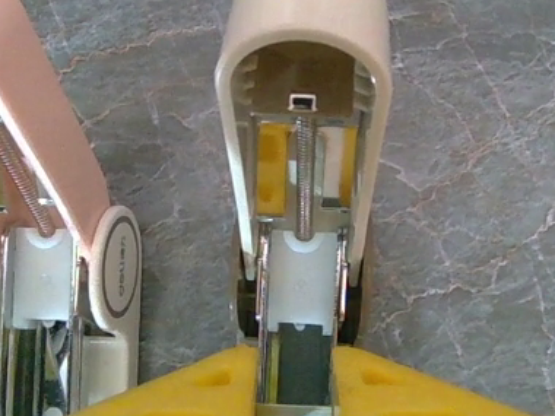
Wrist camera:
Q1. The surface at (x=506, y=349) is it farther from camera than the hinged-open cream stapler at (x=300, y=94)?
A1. Yes

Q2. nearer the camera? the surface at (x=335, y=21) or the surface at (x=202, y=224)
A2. The surface at (x=335, y=21)

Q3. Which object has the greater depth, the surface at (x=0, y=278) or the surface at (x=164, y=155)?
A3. The surface at (x=164, y=155)

